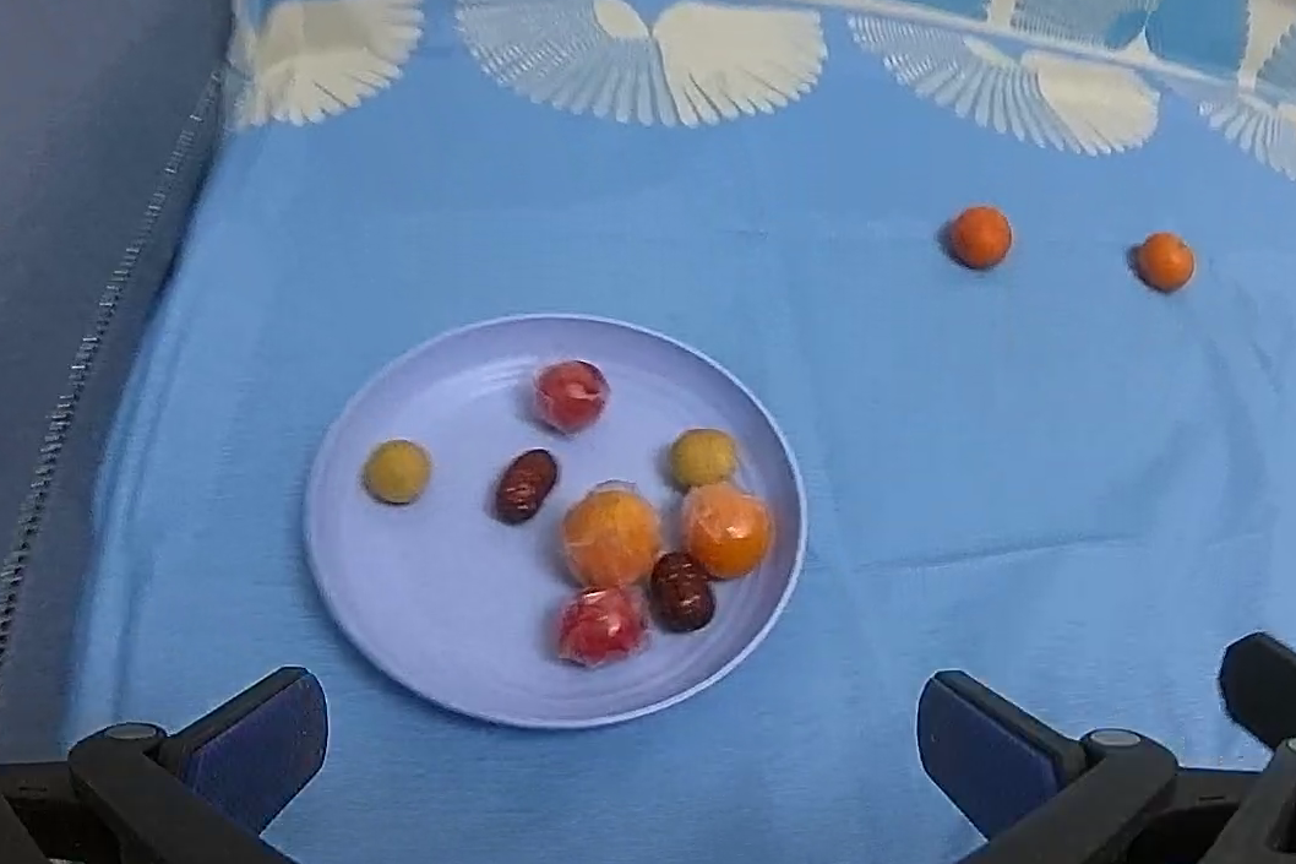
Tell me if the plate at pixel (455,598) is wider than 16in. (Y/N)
N.

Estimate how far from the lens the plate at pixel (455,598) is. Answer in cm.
35cm.

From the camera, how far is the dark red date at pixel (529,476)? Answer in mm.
370mm.

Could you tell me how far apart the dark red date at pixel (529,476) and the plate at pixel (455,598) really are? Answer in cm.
6cm.

